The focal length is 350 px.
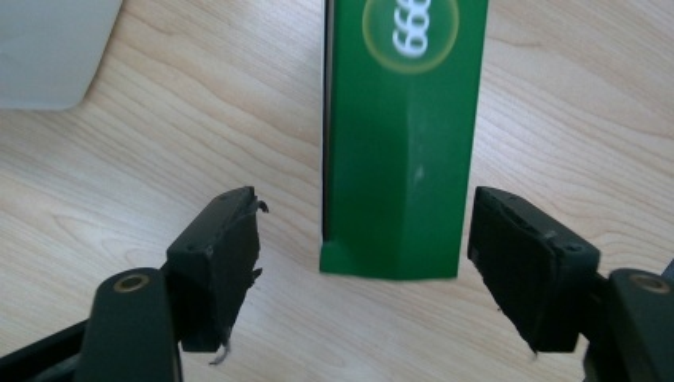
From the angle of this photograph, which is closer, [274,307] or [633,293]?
[633,293]

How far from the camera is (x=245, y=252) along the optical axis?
0.291 feet

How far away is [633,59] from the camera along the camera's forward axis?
0.197m

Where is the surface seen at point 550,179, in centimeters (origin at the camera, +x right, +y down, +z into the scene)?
(13.0, -0.7, 20.8)

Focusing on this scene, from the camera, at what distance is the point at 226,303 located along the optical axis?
3.00 inches

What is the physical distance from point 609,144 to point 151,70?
0.884 feet

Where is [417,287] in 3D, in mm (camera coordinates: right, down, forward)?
(51, 61, 217)

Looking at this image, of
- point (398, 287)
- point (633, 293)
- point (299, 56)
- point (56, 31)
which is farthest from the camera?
point (398, 287)

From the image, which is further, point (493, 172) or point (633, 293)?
point (493, 172)

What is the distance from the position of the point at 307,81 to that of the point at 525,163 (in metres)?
0.137

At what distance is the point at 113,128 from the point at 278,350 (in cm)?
16.8

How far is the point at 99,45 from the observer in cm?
17.9

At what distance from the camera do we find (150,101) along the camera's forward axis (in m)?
0.194

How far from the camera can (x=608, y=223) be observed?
0.702 ft

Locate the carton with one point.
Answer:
[401,152]

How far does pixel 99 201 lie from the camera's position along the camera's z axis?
8.00 inches

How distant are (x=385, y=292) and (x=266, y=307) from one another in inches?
2.98

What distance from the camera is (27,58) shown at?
0.467 feet
